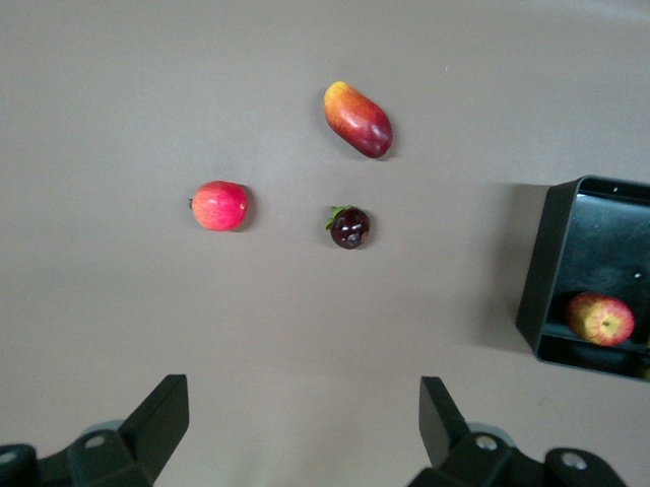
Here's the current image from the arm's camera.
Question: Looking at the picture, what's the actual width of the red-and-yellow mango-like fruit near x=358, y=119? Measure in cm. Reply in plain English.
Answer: It's about 6.3 cm across.

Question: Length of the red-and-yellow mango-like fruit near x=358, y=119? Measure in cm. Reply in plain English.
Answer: I make the red-and-yellow mango-like fruit near x=358, y=119 about 11.8 cm.

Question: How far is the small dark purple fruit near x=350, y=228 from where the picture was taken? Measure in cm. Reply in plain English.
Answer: The depth is 55.9 cm.

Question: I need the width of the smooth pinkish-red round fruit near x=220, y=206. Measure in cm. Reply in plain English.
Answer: 8.5 cm wide.

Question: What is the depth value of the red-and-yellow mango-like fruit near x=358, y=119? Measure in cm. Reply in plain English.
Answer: 53.2 cm or so.

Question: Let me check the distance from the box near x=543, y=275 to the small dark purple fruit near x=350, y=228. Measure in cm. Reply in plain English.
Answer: Around 26.7 cm, point to point.

